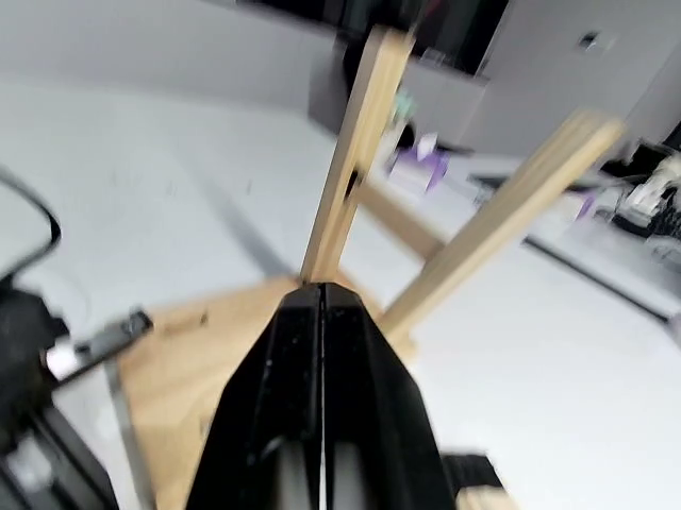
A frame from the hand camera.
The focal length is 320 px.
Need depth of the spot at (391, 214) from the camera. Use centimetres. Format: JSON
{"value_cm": 25.7}

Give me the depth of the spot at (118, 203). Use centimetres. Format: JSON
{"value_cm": 39.5}

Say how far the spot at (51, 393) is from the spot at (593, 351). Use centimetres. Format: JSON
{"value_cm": 51.5}

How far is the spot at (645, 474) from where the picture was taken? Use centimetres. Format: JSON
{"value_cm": 27.3}

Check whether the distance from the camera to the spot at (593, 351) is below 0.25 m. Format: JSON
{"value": false}

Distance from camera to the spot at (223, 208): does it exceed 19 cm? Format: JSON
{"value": true}

